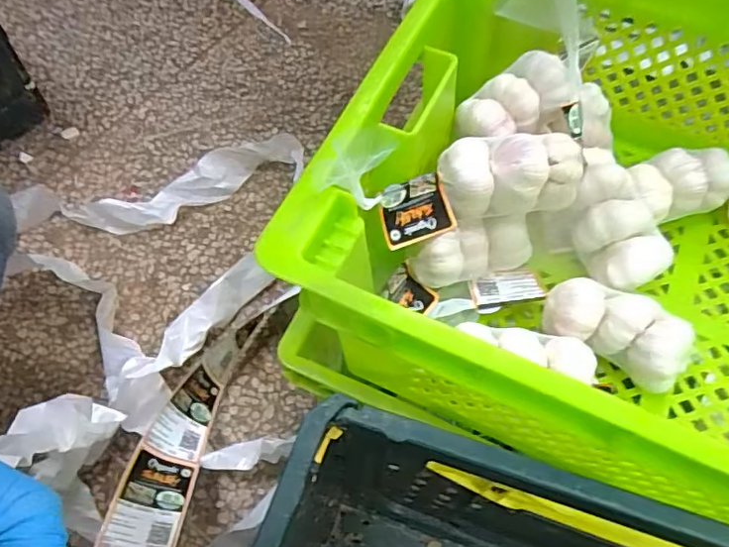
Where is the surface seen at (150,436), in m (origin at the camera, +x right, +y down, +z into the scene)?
(-0.203, 0.154, 0.502)

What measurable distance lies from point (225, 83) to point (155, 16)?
24.3 cm

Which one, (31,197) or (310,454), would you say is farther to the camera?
(31,197)

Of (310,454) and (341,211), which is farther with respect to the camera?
(341,211)

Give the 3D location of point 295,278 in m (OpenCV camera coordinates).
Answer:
(-0.041, 0.004, 0.325)

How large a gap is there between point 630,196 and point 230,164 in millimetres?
484

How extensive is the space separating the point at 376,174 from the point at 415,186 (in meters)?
0.033

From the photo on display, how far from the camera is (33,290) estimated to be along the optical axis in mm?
670

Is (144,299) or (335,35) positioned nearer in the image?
(144,299)

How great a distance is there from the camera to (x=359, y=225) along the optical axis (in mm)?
374

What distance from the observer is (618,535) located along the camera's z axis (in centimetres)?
33.9

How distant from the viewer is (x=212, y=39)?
95.0cm

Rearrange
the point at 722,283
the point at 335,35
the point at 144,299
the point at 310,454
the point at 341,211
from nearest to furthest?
the point at 310,454
the point at 341,211
the point at 722,283
the point at 144,299
the point at 335,35

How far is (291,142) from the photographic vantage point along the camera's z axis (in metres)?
0.753

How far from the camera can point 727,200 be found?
1.837 ft

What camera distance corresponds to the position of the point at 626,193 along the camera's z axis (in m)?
0.504

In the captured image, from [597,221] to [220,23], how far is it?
2.479ft

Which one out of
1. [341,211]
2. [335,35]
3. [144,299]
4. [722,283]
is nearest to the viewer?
[341,211]

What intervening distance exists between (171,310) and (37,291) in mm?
178

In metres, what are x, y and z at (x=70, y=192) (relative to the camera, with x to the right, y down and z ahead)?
(-0.404, -0.109, 0.750)

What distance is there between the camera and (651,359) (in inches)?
17.37

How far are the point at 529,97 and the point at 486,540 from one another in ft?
1.301

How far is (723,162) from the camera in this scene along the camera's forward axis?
0.532 metres
